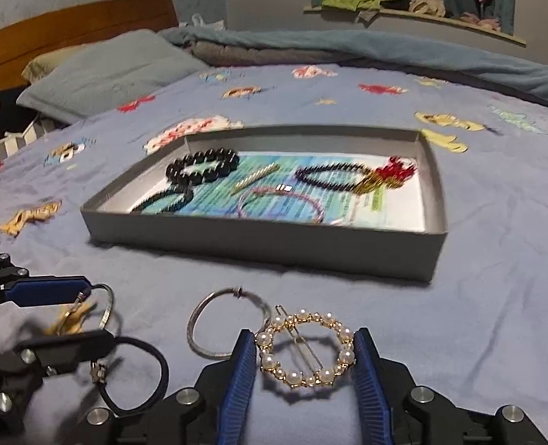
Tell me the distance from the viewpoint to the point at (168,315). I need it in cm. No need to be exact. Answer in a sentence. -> The camera sees the point at (168,315) at a depth of 17 centimetres.
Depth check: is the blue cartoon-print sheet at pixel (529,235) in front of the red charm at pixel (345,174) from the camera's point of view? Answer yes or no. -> yes
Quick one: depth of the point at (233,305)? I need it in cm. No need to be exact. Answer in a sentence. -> The picture puts the point at (233,305) at a depth of 17 centimetres.
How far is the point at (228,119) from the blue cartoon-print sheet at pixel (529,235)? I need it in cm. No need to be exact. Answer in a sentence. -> A string stretched from the point at (228,119) to the blue cartoon-print sheet at pixel (529,235) would measure 48 centimetres.
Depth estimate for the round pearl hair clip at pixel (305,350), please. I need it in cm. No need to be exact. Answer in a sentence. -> The round pearl hair clip at pixel (305,350) lies at roughly 13 centimetres from the camera.
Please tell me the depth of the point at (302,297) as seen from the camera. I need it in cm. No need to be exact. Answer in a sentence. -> The camera sees the point at (302,297) at a depth of 17 centimetres.
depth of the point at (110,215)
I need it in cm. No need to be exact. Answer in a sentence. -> From the look of it, the point at (110,215) is 22 centimetres from the camera.
